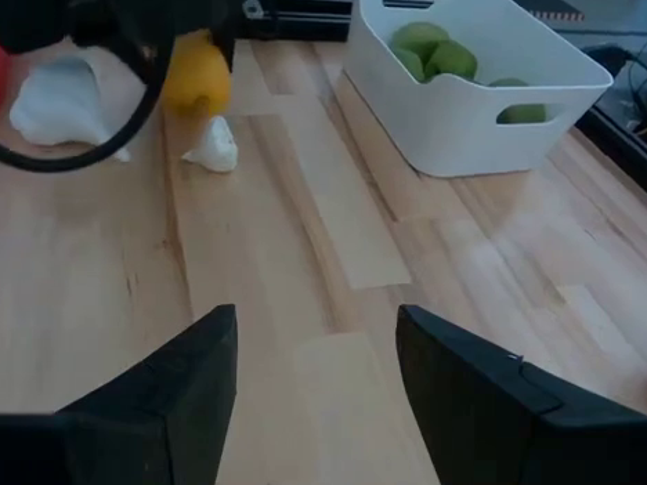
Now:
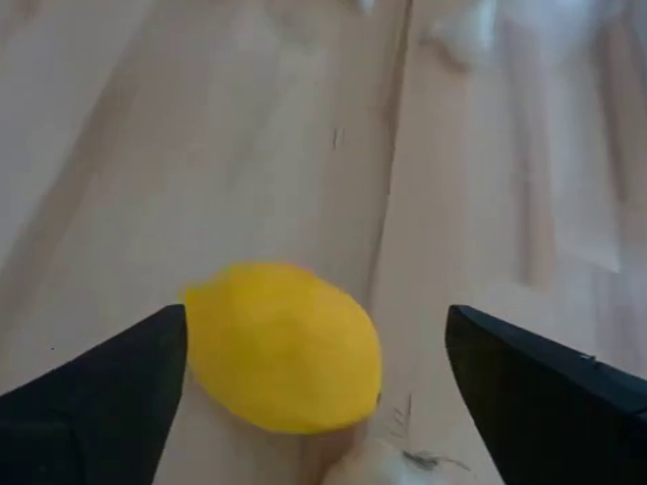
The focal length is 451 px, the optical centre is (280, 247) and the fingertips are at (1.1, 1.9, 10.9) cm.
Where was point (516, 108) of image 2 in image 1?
[280, 184]
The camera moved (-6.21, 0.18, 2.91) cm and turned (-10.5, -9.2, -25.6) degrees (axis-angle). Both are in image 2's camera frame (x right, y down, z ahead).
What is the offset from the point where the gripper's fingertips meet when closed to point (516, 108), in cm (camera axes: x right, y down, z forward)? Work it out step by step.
In image 1: (280, 184)
Lens distortion: small
Corrected for the turn = (280, 184) rotated by (10.5, 9.2, 25.6) degrees = (400, 120)
Disparity in x = 400 - 516 = -116 px
Pixels from centre = 400 - 280 = 120 px
Depth = (focal length * move right - pixels from centre * move ahead) / disparity = (451 * (-6.21) - 120 * 2.91) / (-116) = (-2800.71 - 349.2) / (-116) = -3149.91 / (-116) = 27.2 cm
Right of the camera ≈ 14.4 cm
Down from the camera ≈ -8.5 cm
From the fingertips = (right, down, depth) - fingertips = (14.4, -8.5, 27.2) - (1.1, 1.9, 10.9) = (13.3, -10.4, 16.3) cm
Would closing now pinch that exact spot? no
